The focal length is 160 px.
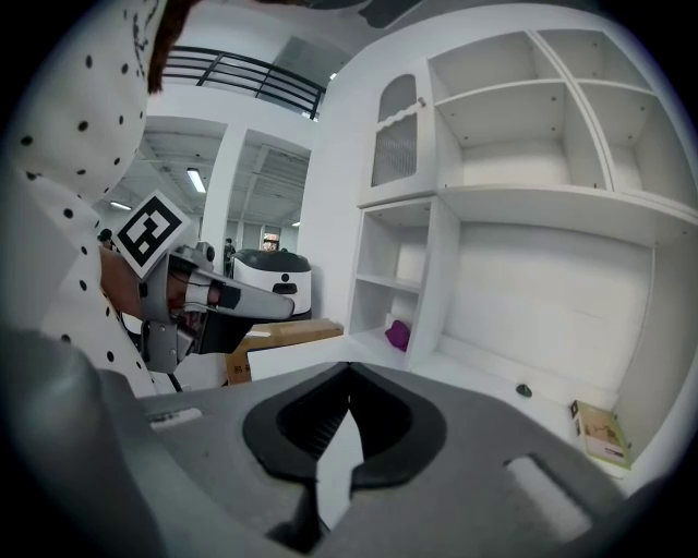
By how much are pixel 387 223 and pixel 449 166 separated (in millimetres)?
312

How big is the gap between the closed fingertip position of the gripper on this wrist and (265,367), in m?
0.40

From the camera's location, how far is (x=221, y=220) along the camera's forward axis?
1.27 meters

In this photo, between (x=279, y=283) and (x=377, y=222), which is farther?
(x=279, y=283)

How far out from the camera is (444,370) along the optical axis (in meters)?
0.44

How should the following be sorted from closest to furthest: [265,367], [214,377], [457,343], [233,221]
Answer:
[265,367] < [457,343] < [214,377] < [233,221]

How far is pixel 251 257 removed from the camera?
2.950ft

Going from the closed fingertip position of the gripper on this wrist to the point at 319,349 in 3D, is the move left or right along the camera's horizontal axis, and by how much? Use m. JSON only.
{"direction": "left", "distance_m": 0.101}

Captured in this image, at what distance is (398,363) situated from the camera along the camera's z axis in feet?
1.54

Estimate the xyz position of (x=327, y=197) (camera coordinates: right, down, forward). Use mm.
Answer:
(-200, -660, 1261)

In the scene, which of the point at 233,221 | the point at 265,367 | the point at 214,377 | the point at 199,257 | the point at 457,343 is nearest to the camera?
the point at 199,257

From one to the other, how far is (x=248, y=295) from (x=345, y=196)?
3.561 feet

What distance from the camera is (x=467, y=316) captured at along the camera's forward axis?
0.50 metres

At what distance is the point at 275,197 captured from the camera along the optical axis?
11.981ft

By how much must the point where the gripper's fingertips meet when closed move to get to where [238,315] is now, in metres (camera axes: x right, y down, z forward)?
(-0.095, -0.020, 0.023)

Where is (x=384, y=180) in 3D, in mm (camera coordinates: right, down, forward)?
(103, -314, 477)

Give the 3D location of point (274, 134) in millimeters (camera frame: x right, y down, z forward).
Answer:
(-865, -1602, 1384)

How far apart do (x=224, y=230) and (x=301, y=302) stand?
107.8 cm

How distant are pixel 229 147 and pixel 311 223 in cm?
117.7

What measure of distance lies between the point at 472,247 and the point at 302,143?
2.12 m

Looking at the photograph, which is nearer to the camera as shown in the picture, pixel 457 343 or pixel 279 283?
pixel 457 343

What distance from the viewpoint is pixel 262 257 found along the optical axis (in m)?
0.92

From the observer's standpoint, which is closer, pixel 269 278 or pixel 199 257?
pixel 199 257

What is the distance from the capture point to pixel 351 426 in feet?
0.82

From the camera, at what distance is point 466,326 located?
0.50 meters

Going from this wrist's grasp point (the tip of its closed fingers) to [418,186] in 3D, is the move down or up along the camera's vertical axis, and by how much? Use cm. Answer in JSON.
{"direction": "up", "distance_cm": 29.1}

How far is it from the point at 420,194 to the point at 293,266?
867 mm
